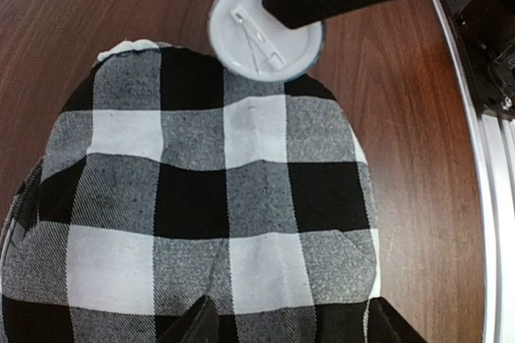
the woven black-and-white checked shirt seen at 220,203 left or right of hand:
left
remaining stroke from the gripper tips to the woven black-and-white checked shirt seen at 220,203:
6.7 cm
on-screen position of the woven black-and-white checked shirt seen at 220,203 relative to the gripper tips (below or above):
above
